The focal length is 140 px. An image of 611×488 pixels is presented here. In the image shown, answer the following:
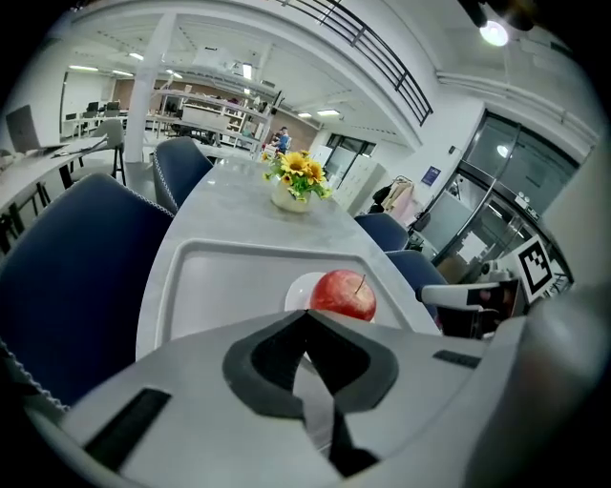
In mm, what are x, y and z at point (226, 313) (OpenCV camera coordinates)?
(-90, 83, 144)

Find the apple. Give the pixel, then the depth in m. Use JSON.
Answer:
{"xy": [342, 294], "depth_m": 0.144}

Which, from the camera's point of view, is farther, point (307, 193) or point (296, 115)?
point (296, 115)

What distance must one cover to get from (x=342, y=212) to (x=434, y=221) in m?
3.27

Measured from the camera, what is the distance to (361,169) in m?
3.65

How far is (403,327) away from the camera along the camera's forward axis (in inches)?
9.59

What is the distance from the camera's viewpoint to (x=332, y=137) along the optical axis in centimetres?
530.0

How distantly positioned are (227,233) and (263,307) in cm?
16.7

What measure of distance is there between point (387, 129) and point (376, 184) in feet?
4.83

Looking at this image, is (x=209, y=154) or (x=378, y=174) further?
(x=378, y=174)

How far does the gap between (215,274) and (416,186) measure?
12.789 feet

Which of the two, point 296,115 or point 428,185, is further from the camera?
point 296,115

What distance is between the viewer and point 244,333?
69 mm

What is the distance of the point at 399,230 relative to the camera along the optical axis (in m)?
0.80

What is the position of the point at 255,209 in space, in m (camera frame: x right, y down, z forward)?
(-0.135, -0.088, 0.376)

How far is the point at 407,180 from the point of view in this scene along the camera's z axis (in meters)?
2.63

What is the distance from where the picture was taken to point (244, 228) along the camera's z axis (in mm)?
296

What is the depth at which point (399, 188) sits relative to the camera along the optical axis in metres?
2.66
